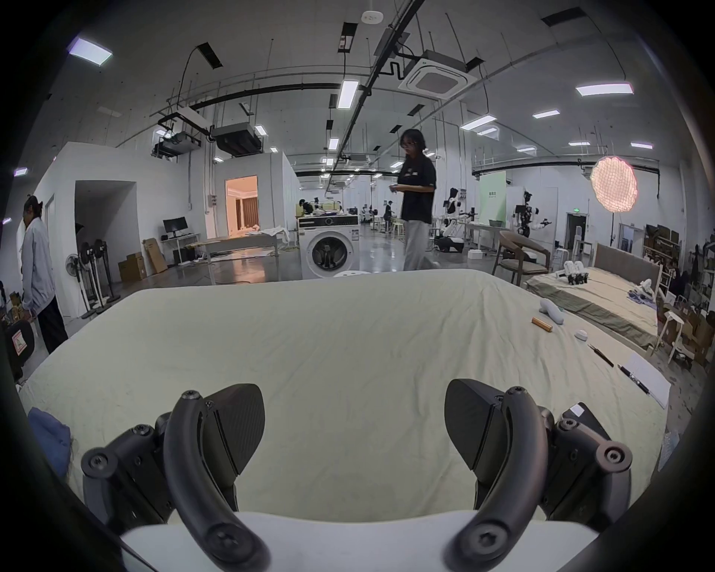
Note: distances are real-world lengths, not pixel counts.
how far pixel (348, 229) from pixel (460, 272)
=> 1.27m
Now determine: pixel (358, 380) or pixel (439, 266), which is farther from the camera?
=> Pixel (439, 266)
Is it pixel (300, 161) or pixel (348, 229) that's closer to the camera?
=> Pixel (348, 229)
